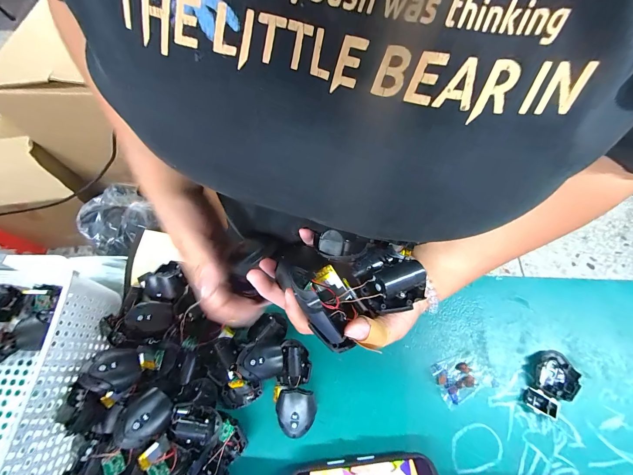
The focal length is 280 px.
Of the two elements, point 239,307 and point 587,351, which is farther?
point 587,351

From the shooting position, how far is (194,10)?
0.11 m

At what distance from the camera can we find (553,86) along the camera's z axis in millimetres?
105

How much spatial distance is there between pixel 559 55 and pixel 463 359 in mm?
412

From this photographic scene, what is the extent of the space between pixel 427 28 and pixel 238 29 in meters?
0.08

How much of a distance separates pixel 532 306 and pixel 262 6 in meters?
0.53

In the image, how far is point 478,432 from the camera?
374 millimetres

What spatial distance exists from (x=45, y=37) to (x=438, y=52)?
99.2 cm

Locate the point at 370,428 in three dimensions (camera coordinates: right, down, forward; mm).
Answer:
(74, 258, 378)

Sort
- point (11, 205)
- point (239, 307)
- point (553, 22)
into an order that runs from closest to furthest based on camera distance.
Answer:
point (553, 22) < point (239, 307) < point (11, 205)

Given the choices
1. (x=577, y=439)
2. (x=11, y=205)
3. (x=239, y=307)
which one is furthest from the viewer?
(x=11, y=205)

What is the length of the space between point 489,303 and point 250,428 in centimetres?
40.4

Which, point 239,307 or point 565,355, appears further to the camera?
point 565,355

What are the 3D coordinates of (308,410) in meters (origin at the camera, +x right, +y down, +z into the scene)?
(-0.011, 0.231, 0.372)

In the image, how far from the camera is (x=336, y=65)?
115 millimetres

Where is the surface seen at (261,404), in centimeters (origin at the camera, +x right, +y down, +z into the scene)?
(-7.8, 23.6, 39.5)

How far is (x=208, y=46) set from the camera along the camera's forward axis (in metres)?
0.12

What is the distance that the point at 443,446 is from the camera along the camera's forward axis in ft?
1.20

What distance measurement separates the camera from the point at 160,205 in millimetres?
255

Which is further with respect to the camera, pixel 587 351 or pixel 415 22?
pixel 587 351

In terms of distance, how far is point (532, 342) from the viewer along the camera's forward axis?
42.1 centimetres

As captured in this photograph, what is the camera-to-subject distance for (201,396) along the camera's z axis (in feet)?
1.21

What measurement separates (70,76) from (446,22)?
0.92m
